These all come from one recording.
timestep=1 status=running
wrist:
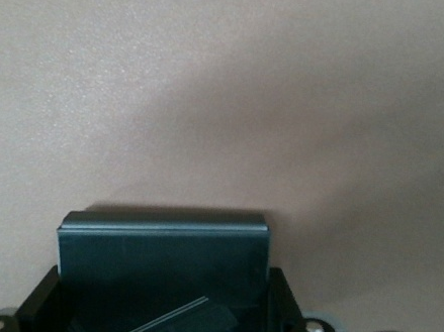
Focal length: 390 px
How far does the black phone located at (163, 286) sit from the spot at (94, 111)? 3 in.
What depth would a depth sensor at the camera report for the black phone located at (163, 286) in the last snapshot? 6 in.
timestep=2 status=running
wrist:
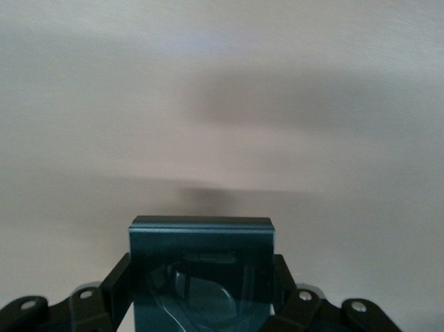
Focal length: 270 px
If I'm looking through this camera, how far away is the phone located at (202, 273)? 6 in.
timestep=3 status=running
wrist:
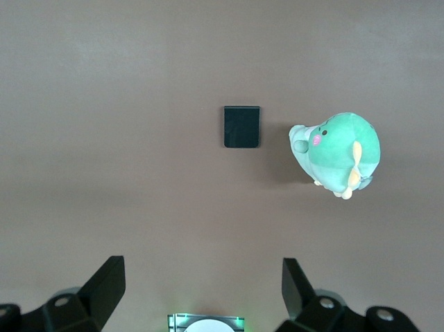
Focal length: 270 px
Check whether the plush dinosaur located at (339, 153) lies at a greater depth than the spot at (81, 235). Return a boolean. False
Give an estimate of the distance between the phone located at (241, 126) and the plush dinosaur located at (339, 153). 9 in.
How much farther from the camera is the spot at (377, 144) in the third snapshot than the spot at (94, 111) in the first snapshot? 10 in.
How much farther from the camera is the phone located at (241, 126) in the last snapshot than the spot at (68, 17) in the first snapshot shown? 16 in.
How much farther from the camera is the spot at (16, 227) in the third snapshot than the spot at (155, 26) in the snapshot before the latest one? 19 in.
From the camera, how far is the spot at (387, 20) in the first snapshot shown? 5 in.
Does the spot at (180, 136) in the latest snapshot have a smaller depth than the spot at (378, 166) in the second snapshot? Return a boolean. False
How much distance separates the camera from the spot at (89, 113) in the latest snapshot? 22 in.
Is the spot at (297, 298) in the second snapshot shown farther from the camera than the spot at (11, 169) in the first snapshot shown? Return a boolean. False
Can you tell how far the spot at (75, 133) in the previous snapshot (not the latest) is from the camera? 7 in.
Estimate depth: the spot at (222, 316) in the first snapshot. 6 in.
